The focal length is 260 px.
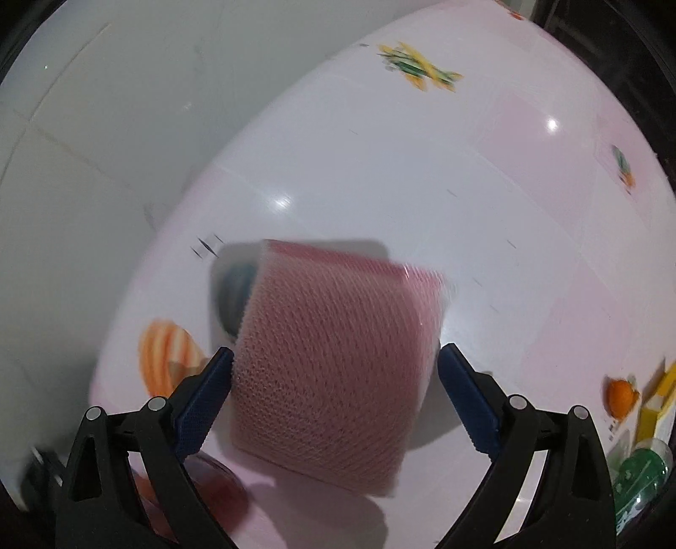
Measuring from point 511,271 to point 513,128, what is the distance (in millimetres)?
109

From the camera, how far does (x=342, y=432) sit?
0.288ft

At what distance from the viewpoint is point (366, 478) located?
3.36 inches

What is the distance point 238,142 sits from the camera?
152mm

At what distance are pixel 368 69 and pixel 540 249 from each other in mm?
175

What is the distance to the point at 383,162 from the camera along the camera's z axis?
13.7 centimetres

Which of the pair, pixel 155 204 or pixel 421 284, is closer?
pixel 421 284

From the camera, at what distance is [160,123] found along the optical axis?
0.354 feet

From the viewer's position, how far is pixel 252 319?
0.321 ft

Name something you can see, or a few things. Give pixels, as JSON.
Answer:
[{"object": "green-labelled plastic bottle", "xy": [637, 477]}]

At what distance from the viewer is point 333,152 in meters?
0.141

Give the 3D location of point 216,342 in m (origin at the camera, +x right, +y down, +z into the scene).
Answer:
(-0.067, 0.036, 0.134)

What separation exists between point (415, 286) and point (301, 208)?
0.078 metres

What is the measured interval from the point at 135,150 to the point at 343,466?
197 millimetres

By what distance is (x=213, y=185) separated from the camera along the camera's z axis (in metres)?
0.149

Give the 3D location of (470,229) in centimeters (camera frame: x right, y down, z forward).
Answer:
(7.4, -2.8, 12.7)

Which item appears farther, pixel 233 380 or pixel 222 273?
pixel 222 273

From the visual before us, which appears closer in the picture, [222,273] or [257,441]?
[257,441]
